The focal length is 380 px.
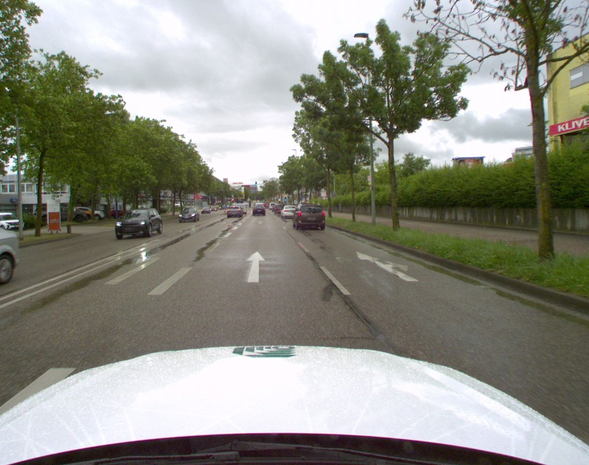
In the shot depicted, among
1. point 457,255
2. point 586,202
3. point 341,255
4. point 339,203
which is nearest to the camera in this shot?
point 457,255

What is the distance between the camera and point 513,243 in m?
8.66

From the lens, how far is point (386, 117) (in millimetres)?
15792

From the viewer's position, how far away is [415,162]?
106 ft

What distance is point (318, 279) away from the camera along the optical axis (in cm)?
802

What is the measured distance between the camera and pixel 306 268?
9359mm

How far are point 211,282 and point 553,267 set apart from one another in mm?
6285

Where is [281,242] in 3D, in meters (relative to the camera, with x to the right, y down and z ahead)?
(-0.60, 0.37, 15.72)

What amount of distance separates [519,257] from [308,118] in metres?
11.5

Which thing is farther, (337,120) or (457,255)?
(337,120)

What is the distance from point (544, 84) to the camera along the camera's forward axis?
7673 mm

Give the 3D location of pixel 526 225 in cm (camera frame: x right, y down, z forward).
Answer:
(987, -38, 1751)

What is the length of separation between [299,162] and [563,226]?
119 feet

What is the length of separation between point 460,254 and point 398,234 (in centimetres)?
515

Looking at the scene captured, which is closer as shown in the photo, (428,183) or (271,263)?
(271,263)

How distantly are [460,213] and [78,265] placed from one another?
20212mm

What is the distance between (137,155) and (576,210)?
36911mm

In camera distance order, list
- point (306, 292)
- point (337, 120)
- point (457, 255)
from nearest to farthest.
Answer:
1. point (306, 292)
2. point (457, 255)
3. point (337, 120)

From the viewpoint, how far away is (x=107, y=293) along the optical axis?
6668 millimetres

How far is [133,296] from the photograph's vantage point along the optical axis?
6478mm

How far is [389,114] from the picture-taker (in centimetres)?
1623

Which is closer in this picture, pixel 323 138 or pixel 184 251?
pixel 184 251

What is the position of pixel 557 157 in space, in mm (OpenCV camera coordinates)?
(9965, -2880, 15427)
